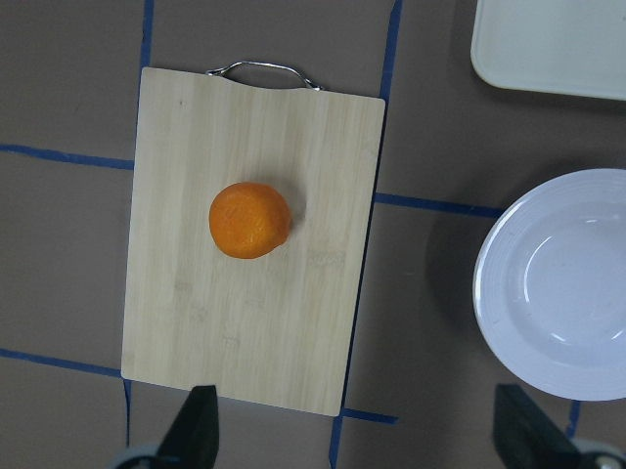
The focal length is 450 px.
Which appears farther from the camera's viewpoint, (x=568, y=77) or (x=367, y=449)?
(x=367, y=449)

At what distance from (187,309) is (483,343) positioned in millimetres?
290

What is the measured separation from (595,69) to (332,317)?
0.311 metres

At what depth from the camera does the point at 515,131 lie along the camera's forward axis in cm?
39.5

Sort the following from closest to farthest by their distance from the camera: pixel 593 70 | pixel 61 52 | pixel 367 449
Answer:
pixel 593 70, pixel 61 52, pixel 367 449

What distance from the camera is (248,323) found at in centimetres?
43.9

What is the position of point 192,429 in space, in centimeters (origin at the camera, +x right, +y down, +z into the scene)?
(-3.3, 5.2, 11.9)

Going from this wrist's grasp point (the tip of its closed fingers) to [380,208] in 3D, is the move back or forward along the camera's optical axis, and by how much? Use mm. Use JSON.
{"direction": "forward", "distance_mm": 255}

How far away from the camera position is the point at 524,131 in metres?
0.395

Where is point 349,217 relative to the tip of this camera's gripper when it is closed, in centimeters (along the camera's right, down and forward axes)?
(1.7, -7.3, 24.8)

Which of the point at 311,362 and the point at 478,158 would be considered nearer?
the point at 478,158

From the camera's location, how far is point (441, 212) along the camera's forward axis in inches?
16.29

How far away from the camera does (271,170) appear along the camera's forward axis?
41.0 cm

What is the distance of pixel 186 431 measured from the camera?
0.117 m

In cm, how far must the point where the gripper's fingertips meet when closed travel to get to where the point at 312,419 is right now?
33.4

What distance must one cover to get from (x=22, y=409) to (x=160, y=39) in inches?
16.92

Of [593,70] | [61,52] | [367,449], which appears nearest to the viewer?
[593,70]

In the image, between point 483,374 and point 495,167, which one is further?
point 483,374

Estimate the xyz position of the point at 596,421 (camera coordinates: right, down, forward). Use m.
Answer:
(0.277, 0.187, 0.447)

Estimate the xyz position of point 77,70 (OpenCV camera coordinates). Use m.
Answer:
(-0.224, -0.152, 0.421)

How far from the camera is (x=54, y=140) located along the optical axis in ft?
1.432

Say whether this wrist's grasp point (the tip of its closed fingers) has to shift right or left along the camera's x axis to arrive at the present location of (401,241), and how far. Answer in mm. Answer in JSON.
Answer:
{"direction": "right", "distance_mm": 67}

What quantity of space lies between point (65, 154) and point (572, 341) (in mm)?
508

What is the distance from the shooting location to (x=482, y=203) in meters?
0.410

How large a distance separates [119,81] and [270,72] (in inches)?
5.61

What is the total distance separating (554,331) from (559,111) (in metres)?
0.194

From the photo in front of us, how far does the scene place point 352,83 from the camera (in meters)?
0.397
